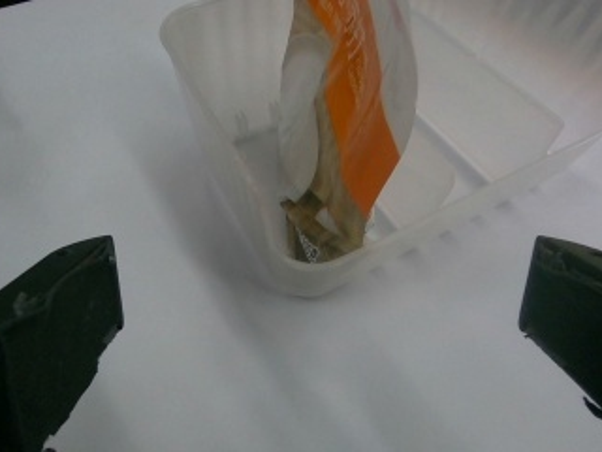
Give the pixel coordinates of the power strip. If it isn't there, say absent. absent
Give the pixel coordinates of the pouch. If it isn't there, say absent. (347, 113)
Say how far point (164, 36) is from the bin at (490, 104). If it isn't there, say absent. ~18.4cm
